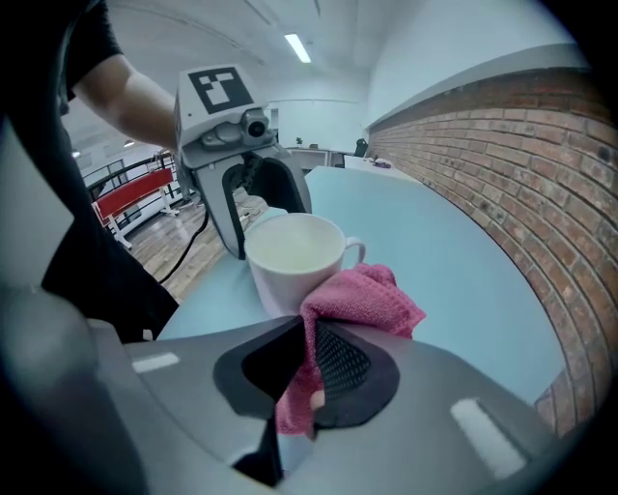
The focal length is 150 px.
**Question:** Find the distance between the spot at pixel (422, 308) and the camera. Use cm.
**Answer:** Roughly 16.2 centimetres from the viewpoint.

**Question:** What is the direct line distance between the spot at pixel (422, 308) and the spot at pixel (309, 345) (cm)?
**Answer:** approx 16.6 centimetres

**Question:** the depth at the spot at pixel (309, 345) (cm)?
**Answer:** 9.7 centimetres.

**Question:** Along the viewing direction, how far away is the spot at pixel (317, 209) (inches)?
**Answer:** The camera is 15.0 inches from the spot at pixel (317, 209).

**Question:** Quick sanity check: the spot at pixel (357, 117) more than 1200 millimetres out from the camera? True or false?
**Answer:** true

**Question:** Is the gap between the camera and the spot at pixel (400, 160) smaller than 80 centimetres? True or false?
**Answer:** false

